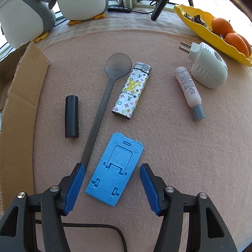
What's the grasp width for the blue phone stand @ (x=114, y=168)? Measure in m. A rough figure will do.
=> approximately 0.04 m
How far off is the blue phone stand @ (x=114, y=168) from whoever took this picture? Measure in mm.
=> approximately 122 mm
